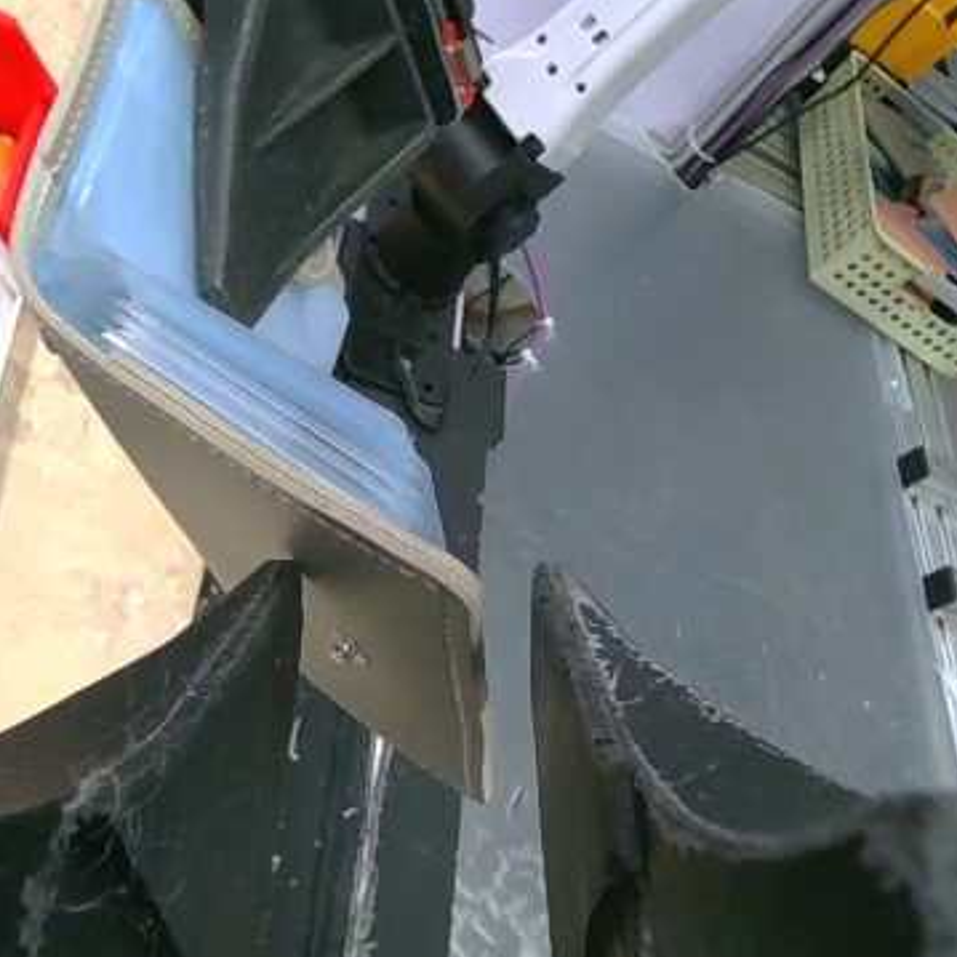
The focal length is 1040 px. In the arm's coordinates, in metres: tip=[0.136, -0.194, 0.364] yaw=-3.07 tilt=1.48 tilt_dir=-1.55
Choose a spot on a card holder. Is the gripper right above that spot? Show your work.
Card holder: pixel (265, 457)
Spot straight below the gripper: (25, 954)
Error right in the image ≈ -0.029 m, after correcting for the viewing angle (in raw pixels, the point is right of the landing spot)
Error up in the image ≈ 0.006 m
Image right, in the arm's axes = (cos(yaw), sin(yaw)) = (cos(-3.07), sin(-3.07)) = (-0.997, -0.072)
Image up, in the arm's axes = (-sin(yaw), cos(yaw)) = (0.072, -0.997)
Move = error right × image right + error up × image up = -0.029 × (-0.997, -0.072) + 0.006 × (0.072, -0.997) = (0.029, -0.004) m
Goal = tip + move = (0.136, -0.194) + (0.029, -0.004) = (0.165, -0.198) m
Distance to move = √(0.029² + (-0.004)²) = 0.029 m
Lined up (within 0.02 m)? 0.029 ≥ 0.02, so no
